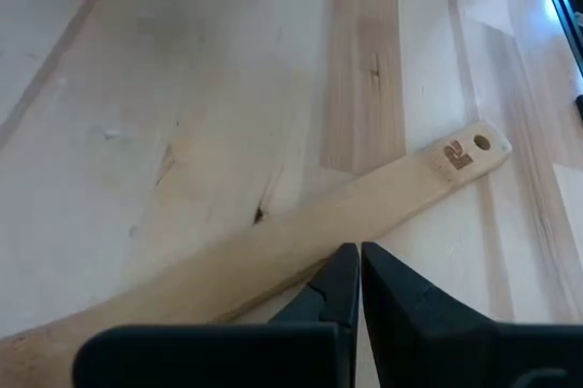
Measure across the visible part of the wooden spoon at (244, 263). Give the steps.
Actual size ~ 2.1 cm
Opposite edges: (232, 237), (262, 302)
Apparent size = sqrt((262 - 232)**2 + (302 - 237)**2) = 72 px
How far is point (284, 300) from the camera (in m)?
0.11
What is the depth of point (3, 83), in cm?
10.6
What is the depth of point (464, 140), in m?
0.16
